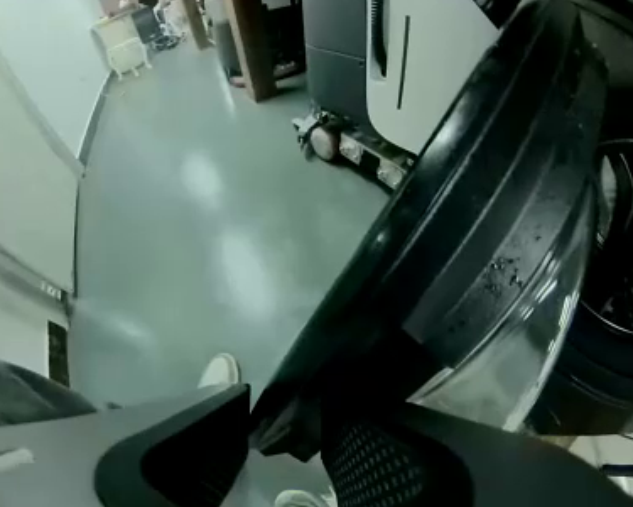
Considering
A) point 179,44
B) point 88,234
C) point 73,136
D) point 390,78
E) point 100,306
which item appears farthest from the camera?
point 179,44

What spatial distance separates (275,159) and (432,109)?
70.9 cm

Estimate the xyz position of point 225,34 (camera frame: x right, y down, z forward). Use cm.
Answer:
(-51.2, -132.9, 121.5)

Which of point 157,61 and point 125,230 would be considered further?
point 157,61

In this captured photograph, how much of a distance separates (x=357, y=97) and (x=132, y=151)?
1347 millimetres

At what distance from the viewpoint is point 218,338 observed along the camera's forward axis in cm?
69.2

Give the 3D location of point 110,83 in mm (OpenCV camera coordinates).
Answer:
(-2326, -2021, 2108)

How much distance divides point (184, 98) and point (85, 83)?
1141mm

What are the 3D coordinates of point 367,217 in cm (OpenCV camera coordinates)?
(18.0, -12.8, 90.2)

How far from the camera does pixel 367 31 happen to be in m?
0.540

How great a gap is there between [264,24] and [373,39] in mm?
936

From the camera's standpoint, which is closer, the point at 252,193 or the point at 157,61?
the point at 252,193

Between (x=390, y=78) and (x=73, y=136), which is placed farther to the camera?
(x=73, y=136)

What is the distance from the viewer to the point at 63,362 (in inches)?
23.17

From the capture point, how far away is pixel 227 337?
2.279 ft

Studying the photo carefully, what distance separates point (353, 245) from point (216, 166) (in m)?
0.746

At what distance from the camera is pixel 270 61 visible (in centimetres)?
124.5

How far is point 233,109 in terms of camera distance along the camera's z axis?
1.387 metres

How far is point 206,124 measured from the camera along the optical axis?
4.339 feet

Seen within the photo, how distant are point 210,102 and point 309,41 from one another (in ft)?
3.535

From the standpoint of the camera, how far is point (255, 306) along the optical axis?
0.743 m

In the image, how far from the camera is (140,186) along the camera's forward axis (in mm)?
1078

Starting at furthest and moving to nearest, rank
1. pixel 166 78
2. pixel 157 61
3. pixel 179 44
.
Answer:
pixel 179 44, pixel 157 61, pixel 166 78
